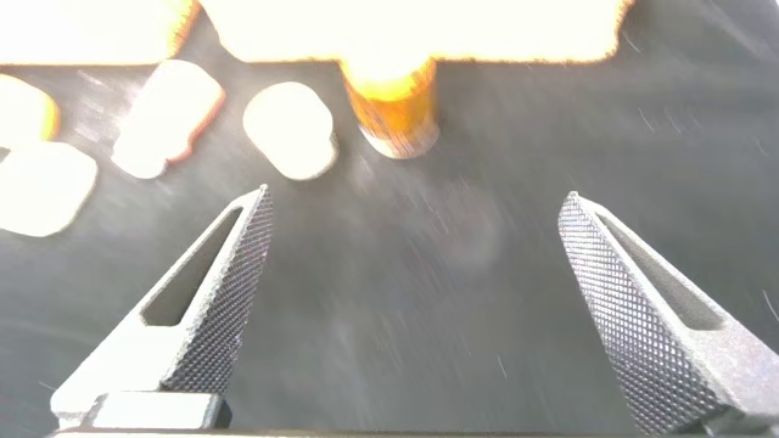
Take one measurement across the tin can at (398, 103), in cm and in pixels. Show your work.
Actual span: about 6.6 cm
Opposite edges: (352, 106), (434, 102)
Apparent span = sqrt((434 - 352)^2 + (106 - 102)^2) = 82 px
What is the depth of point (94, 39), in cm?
44.3
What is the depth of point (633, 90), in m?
0.334
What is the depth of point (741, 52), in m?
0.331
